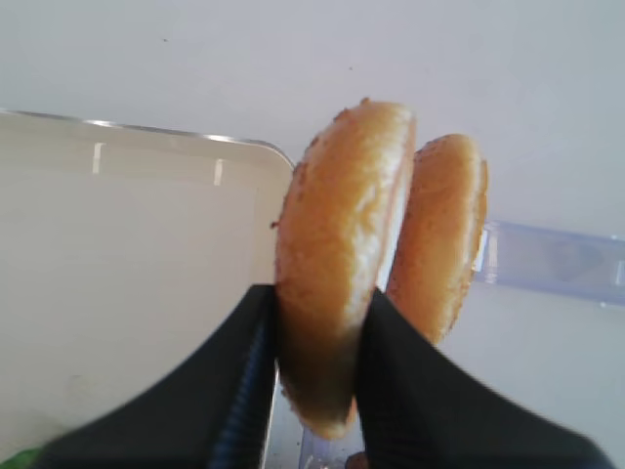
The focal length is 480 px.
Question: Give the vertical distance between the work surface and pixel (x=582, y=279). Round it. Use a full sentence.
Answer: Pixel (x=582, y=279) is 0 inches above the work surface.

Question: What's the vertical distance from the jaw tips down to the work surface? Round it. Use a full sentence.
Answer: The tool tip's height over the work surface is 6 inches.

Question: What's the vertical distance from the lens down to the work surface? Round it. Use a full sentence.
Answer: The camera is 11 inches above the work surface.

